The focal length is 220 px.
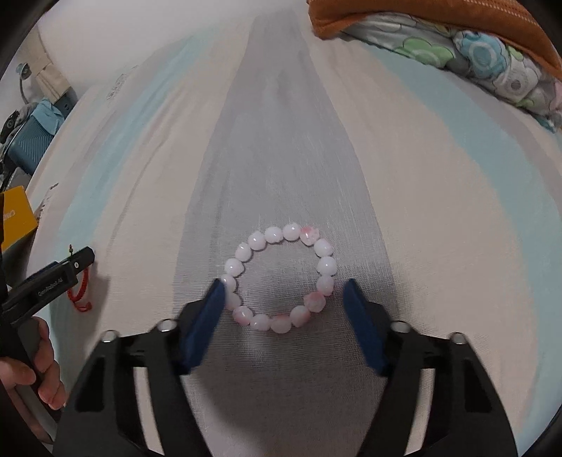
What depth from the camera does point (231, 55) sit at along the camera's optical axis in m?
0.376

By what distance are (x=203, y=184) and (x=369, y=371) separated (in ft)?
0.635

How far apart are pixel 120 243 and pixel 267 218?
5.93 inches

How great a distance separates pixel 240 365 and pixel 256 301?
4.3 cm

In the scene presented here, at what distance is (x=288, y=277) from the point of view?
133mm

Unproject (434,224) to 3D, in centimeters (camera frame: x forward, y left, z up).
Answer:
(13.6, -11.1, 0.4)

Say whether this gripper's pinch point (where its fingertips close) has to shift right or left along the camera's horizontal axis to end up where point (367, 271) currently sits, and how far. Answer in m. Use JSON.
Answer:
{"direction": "right", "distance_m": 0.050}

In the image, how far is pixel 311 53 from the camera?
331 millimetres

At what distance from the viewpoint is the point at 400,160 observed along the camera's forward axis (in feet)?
0.553

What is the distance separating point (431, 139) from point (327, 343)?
221 millimetres

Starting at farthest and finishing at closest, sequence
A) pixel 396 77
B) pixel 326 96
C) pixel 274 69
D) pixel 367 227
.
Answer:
pixel 274 69, pixel 396 77, pixel 326 96, pixel 367 227

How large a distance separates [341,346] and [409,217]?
0.335 ft

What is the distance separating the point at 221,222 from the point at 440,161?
20.8 cm

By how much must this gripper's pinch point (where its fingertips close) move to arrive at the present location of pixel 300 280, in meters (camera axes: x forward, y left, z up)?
(0.002, -0.008, 0.005)

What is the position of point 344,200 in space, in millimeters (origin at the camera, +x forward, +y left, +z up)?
(155, -42, 21)

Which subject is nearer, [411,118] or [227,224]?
[227,224]

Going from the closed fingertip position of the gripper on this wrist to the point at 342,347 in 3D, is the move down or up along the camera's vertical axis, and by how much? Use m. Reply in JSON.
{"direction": "down", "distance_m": 0.032}

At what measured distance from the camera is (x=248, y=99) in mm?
255

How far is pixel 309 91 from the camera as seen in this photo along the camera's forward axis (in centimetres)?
24.5

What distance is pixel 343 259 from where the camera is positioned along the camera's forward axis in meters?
0.134

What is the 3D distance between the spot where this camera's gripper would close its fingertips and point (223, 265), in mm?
48

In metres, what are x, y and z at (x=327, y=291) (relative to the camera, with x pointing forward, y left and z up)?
(0.121, -0.024, -0.036)

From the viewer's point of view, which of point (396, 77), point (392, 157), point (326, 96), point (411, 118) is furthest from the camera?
point (396, 77)

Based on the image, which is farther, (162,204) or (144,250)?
(162,204)

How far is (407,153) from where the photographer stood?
0.566 feet

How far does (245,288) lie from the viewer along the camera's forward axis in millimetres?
132

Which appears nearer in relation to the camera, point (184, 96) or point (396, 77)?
point (396, 77)
